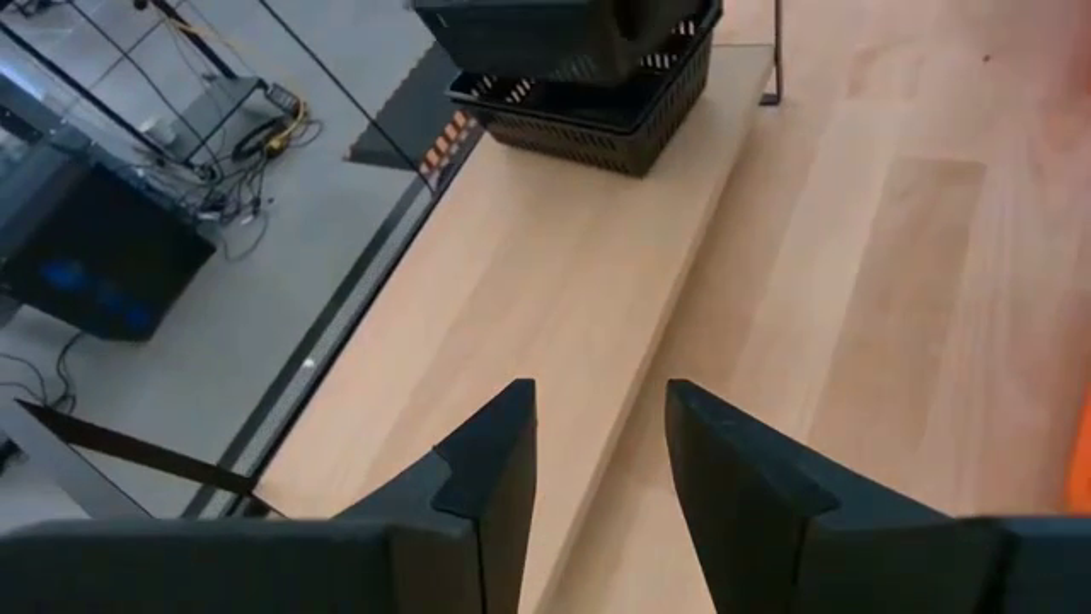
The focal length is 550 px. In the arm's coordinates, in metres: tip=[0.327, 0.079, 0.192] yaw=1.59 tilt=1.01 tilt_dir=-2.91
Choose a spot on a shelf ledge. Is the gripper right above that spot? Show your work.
Shelf ledge: pixel (563, 290)
Spot straight below the gripper: (706, 585)
Offset right in the picture ≈ -0.053 m
Offset up in the picture ≈ 0.157 m
Picture right, in the arm's axes = (cos(yaw), sin(yaw)) = (cos(1.59), sin(1.59)) = (-0.019, 1.000)
Picture up, in the arm's axes = (-sin(yaw), cos(yaw)) = (-1.000, -0.019)
Move = offset right × picture right + offset up × picture up = -0.053 × (-0.019, 1.000) + 0.157 × (-1.000, -0.019) = (-0.156, -0.056) m
Target = tip + move = (0.327, 0.079) + (-0.156, -0.056) = (0.171, 0.023) m
Length of the move = √((-0.156)² + (-0.056)²) = 0.166 m
Lined up (within 0.02 m)? 0.166 ≥ 0.02, so no
